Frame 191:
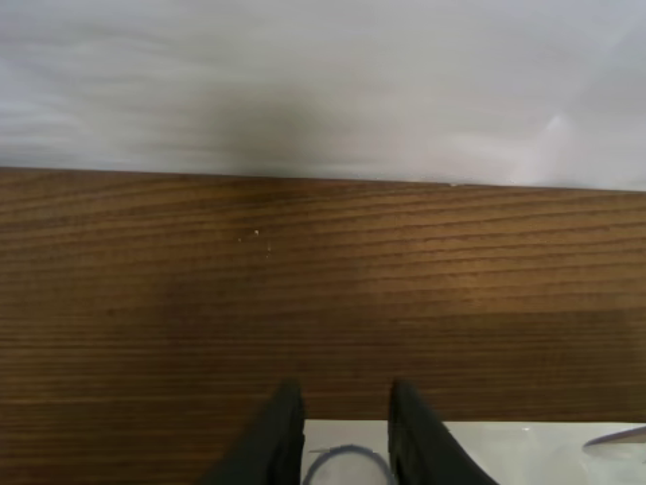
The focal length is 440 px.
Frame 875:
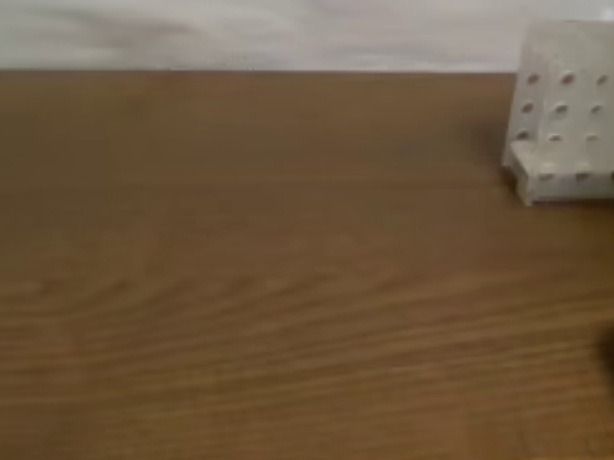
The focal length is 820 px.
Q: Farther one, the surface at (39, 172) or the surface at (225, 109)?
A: the surface at (225, 109)
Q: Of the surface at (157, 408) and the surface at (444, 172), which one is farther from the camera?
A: the surface at (444, 172)
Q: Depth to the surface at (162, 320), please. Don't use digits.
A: thirty-eight centimetres
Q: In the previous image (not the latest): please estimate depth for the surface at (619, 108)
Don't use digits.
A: twenty-one centimetres
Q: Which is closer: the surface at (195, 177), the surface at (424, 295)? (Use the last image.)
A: the surface at (424, 295)
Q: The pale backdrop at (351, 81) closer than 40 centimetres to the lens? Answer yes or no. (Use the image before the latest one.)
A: yes
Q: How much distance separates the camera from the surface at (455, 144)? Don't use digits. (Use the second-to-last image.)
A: twenty-three centimetres
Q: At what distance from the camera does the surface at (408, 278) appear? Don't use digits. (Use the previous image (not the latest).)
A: twenty-three centimetres
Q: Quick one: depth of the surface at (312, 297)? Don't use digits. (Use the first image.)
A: twenty-three centimetres
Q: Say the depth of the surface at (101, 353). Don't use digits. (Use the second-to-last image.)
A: twenty-one centimetres
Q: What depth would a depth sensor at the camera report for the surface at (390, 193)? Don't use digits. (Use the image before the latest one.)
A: twenty-six centimetres
